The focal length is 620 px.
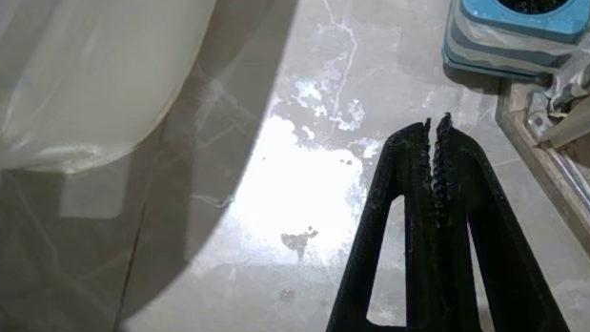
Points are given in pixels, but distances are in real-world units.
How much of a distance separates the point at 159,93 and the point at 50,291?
0.221 meters

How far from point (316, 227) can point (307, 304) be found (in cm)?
7.4

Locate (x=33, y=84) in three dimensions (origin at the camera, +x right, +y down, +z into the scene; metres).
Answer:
(-0.146, -0.045, 0.356)

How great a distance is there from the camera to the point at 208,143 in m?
0.611

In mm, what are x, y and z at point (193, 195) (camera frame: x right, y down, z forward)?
(-101, 28, 607)

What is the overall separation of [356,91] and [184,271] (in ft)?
0.792

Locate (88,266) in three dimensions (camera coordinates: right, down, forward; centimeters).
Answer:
(-20.1, 9.7, 60.9)

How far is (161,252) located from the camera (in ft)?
1.983

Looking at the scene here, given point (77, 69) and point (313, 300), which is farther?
point (313, 300)

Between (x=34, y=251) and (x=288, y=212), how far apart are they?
0.810 ft

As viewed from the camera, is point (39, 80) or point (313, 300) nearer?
point (39, 80)

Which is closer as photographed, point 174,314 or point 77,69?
point 77,69

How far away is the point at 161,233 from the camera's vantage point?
606 mm

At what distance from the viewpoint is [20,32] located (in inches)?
11.92

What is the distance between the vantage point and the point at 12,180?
2.045 feet

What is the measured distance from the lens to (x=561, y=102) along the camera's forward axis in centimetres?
50.0

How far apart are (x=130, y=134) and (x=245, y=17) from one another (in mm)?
161

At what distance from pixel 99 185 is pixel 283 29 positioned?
0.774ft

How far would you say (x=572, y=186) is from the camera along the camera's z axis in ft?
1.752

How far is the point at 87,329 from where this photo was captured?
60.2cm

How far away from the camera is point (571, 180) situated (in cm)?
53.5
